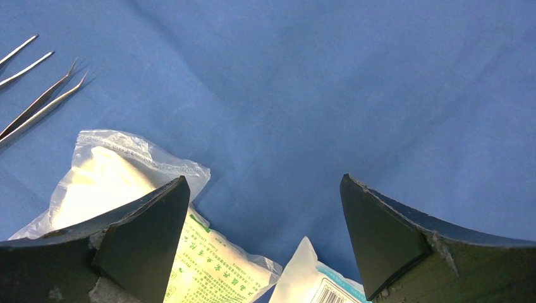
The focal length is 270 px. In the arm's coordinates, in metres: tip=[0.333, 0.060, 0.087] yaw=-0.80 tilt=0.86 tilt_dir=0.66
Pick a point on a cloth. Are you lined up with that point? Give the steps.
Cloth: at (292, 91)
Going straight down, the gripper lands at: (252, 169)
Gap right in the image: about 0.034 m
Gap up in the image: about 0.063 m
Image right, in the arm's axes = (cos(yaw), sin(yaw)) = (cos(-0.80), sin(-0.80)) = (0.697, -0.717)
Image up, in the arm's axes = (-sin(yaw), cos(yaw)) = (0.717, 0.697)
Move = gap right * image right + gap up * image up = 0.034 * (0.697, -0.717) + 0.063 * (0.717, 0.697) = (0.069, 0.020) m
Target = tip + move = (0.333, 0.060) + (0.069, 0.020) = (0.402, 0.080) m
Length of the move = sqrt(0.069^2 + 0.020^2) = 0.072 m
Lined up (within 0.02 m)? 0.072 >= 0.02, so no
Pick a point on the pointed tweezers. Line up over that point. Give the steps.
Pointed tweezers: at (32, 115)
Going straight down, the gripper lands at: (252, 169)
Gap right in the image: about -0.165 m
Gap up in the image: about 0.042 m
Image right, in the arm's axes = (cos(yaw), sin(yaw)) = (cos(-0.80), sin(-0.80)) = (0.697, -0.717)
Image up, in the arm's axes = (-sin(yaw), cos(yaw)) = (0.717, 0.697)
Move = gap right * image right + gap up * image up = -0.165 * (0.697, -0.717) + 0.042 * (0.717, 0.697) = (-0.085, 0.148) m
Target = tip + move = (0.333, 0.060) + (-0.085, 0.148) = (0.248, 0.208) m
Length of the move = sqrt((-0.085)^2 + 0.148^2) = 0.171 m
Already lined up (within 0.02 m)? 0.171 >= 0.02, so no
